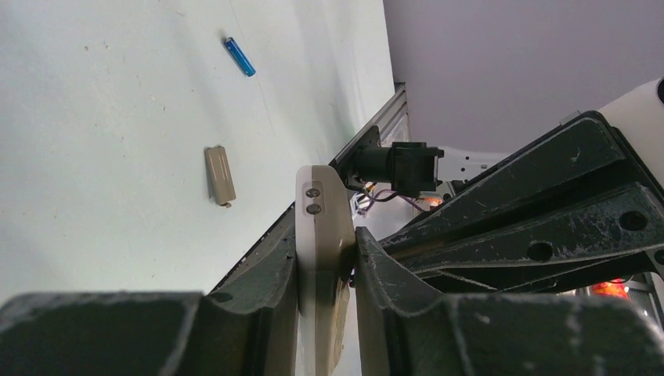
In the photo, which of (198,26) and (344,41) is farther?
(344,41)

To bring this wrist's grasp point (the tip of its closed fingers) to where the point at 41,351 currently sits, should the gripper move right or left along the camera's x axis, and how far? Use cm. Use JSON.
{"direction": "left", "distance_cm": 2.5}

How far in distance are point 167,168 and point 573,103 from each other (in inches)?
29.34

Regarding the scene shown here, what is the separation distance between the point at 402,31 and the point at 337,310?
749 millimetres

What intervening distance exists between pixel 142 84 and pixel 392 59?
0.633m

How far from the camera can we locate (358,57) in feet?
1.963

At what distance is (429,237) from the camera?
0.150m

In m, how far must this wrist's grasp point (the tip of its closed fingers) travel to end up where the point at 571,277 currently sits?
0.118

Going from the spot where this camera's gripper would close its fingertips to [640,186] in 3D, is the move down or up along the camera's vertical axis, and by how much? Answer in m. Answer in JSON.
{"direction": "up", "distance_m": 0.020}

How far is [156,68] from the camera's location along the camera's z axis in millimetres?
277

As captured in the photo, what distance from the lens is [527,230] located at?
0.462 ft

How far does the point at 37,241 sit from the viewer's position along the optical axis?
0.707ft

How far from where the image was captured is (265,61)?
1.276 ft

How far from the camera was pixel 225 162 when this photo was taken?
34.2 cm

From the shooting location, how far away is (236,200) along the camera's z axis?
0.366 m

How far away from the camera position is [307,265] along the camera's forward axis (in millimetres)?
108

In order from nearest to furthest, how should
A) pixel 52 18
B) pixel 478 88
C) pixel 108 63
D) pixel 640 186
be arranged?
pixel 640 186, pixel 52 18, pixel 108 63, pixel 478 88

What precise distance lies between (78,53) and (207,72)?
0.109 metres

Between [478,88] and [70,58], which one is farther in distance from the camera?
[478,88]

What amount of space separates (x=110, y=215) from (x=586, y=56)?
78.1 cm

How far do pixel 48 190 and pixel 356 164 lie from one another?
432mm

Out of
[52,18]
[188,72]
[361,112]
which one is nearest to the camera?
[52,18]

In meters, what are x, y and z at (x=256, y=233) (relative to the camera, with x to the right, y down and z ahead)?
(-0.092, 0.054, 0.398)

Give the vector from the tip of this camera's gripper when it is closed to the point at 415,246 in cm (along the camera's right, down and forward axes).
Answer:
(3.8, 0.7, 0.2)

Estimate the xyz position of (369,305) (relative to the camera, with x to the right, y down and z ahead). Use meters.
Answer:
(0.009, 0.030, 0.086)

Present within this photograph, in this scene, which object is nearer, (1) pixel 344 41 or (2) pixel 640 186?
(2) pixel 640 186

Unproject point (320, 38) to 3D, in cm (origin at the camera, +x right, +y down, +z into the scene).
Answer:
(-2.0, -21.8, 48.9)
